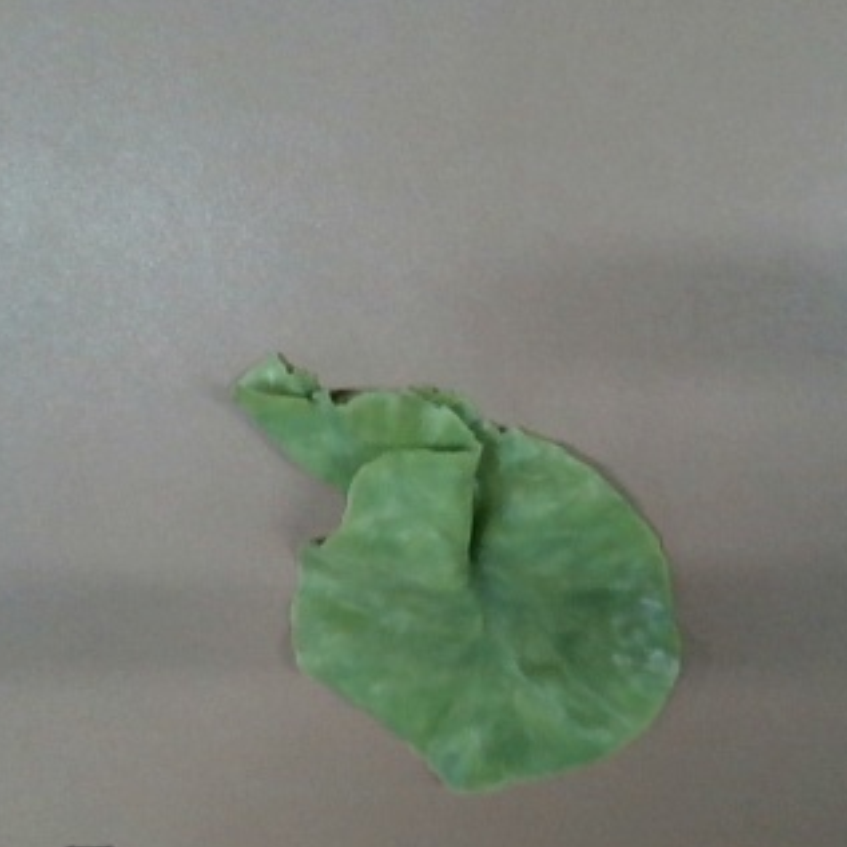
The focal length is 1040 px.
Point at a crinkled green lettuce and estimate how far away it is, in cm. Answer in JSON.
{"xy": [484, 605], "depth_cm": 30.1}
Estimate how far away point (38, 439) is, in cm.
29.2
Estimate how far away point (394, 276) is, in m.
0.285
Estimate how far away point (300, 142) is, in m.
0.276
